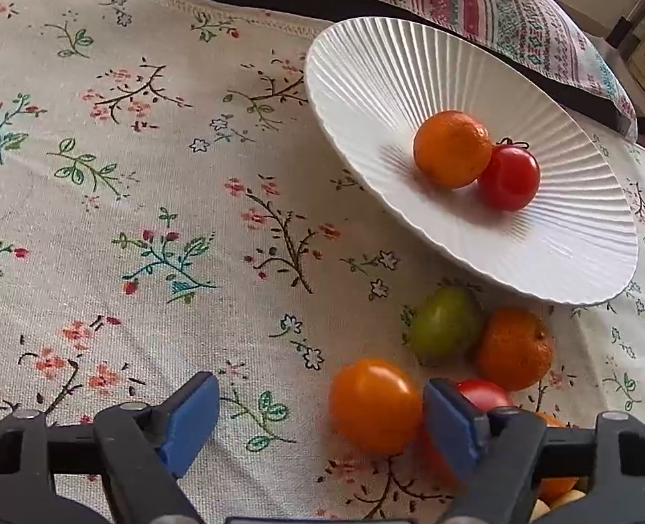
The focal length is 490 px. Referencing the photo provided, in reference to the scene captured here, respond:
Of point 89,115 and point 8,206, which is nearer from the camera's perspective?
point 8,206

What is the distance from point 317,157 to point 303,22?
4.89 inches

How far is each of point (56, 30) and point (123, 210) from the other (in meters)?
0.13

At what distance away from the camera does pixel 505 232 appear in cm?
25.2

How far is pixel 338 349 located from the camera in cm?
19.1

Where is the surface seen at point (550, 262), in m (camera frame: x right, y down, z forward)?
(0.114, 0.000, 0.229)

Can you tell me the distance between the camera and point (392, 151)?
250mm

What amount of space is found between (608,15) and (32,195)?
251.2 centimetres

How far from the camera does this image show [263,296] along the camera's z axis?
0.629 ft

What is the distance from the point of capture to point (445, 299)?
0.19 metres

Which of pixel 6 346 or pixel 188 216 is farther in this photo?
pixel 188 216

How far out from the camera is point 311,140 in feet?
0.86

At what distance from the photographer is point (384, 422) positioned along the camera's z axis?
0.518 ft

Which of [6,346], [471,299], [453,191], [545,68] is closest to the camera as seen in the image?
[6,346]

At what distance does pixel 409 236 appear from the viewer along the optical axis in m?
0.24

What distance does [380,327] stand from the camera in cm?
20.3

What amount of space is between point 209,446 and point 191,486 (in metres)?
0.01

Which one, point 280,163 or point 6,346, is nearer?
point 6,346

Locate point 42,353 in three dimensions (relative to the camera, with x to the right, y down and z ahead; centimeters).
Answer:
(-9.7, 3.1, 15.0)

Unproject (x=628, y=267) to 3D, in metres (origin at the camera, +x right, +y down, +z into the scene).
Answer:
(0.163, 0.003, 0.228)

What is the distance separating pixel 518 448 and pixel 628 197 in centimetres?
38.2

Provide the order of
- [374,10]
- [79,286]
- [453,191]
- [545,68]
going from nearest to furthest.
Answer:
[79,286]
[453,191]
[374,10]
[545,68]

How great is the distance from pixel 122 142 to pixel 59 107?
0.04 m
